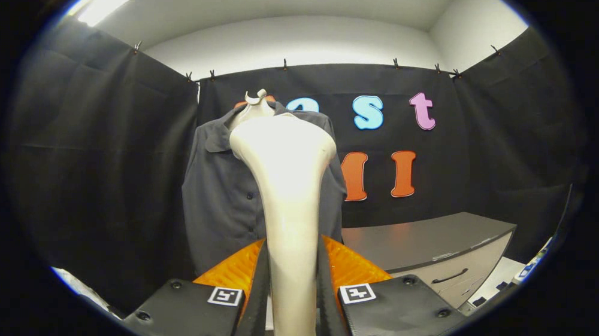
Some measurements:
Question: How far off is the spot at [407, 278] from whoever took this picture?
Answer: 2.7 inches

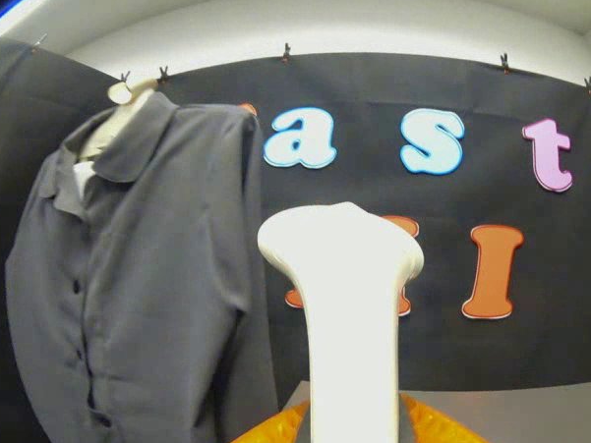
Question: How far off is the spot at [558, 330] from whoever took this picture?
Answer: 29.6 inches

